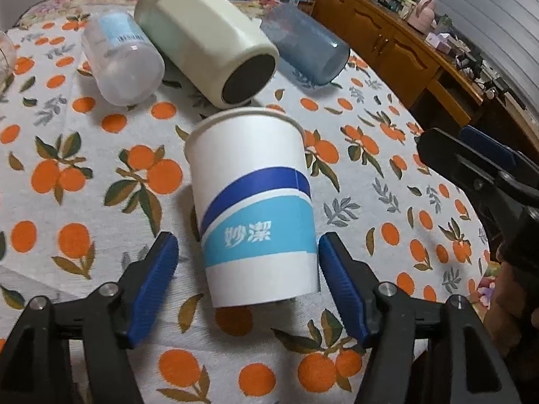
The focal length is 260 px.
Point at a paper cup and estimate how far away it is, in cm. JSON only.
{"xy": [257, 210], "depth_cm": 9.9}
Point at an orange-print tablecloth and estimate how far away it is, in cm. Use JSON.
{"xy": [72, 184], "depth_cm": 14.2}
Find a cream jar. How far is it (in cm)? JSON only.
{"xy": [205, 34], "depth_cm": 17.6}
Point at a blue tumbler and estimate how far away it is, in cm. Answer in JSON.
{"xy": [306, 45], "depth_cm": 26.6}
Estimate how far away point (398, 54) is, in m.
1.207
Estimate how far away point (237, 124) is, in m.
0.113
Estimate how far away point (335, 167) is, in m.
0.220
